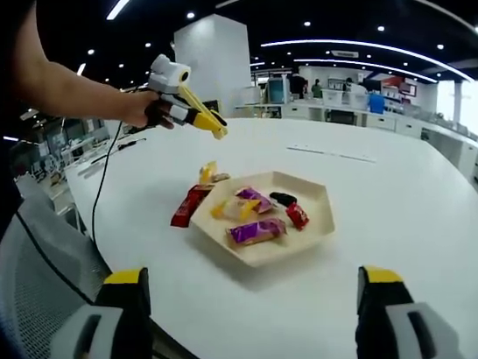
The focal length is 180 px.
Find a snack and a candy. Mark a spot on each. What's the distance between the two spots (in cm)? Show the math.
Snack: pixel (252, 233), depth ≈ 23.5 cm
Candy: pixel (295, 211), depth ≈ 26.2 cm
Difference in the image plane ≈ 6.7 cm
Depth difference = 26.2 − 23.5 = 2.7 cm
Distance = √(difference in the image plane² + depth difference²) = √(6.7² + 2.7²) = 7.2 cm
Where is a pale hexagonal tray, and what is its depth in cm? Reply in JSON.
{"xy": [311, 193], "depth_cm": 31.9}
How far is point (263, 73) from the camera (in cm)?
567.9
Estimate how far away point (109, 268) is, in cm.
19.8
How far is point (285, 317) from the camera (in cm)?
15.1
